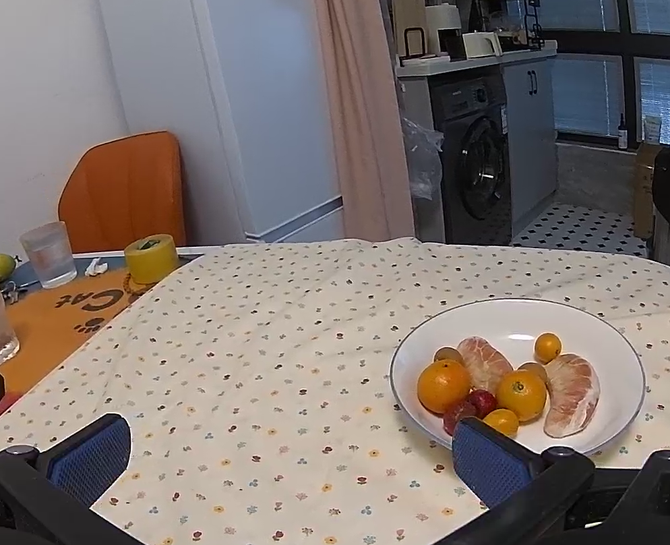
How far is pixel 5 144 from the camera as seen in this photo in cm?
119.1

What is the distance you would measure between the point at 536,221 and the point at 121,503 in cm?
258.1

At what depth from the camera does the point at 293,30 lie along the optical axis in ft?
4.02

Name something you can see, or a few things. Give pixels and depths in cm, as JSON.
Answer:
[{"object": "white plate", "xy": [612, 340], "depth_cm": 38.2}]

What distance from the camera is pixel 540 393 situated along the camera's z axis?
0.35 m

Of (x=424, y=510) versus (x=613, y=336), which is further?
(x=613, y=336)

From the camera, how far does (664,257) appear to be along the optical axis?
44.11 inches

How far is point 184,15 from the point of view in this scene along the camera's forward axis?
42.62 inches

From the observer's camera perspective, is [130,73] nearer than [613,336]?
No

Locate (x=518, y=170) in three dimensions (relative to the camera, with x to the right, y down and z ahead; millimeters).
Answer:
(897, -500, 2304)

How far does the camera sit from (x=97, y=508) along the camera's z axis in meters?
0.33

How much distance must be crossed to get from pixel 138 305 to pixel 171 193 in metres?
0.65

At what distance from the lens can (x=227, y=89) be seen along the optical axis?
1118mm

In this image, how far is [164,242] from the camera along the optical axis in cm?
73.8

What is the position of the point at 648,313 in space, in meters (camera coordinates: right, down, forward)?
(0.316, 0.037, 0.434)

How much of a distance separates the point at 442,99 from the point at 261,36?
82.1 cm

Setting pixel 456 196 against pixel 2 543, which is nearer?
pixel 2 543

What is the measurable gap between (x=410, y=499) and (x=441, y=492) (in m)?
0.02
